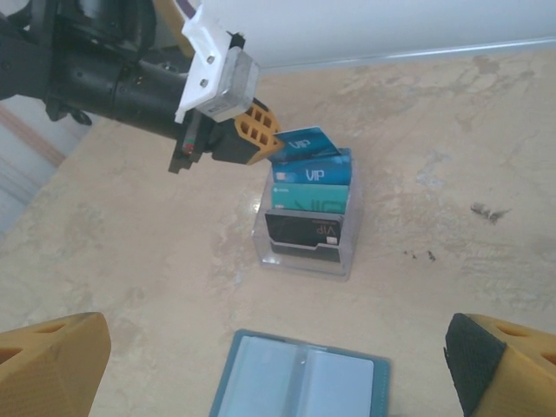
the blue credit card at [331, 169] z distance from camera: 37.5cm
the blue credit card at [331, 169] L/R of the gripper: Right
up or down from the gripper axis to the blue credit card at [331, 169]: Down
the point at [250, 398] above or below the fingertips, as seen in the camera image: Below
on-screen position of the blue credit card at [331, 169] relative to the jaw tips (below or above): Above
